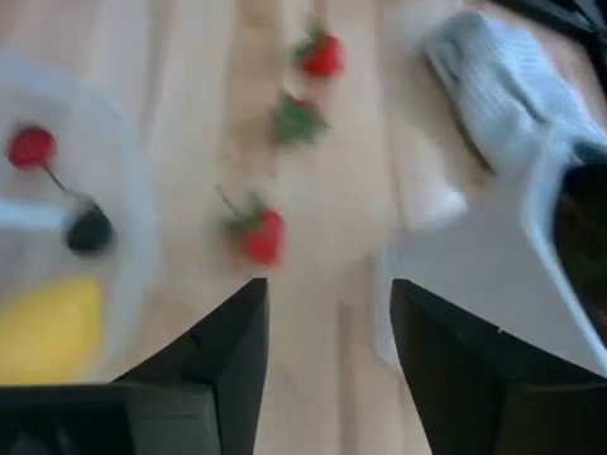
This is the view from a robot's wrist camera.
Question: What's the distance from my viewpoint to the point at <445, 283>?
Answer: 20.6 centimetres.

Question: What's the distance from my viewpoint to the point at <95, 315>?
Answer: 17.0 centimetres.

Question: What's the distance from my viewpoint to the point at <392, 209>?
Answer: 31.6 centimetres.

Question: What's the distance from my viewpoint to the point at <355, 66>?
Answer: 36.3 centimetres.

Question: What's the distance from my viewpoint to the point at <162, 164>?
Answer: 25.7 centimetres.

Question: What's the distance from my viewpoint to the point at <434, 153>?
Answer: 35.8 centimetres.

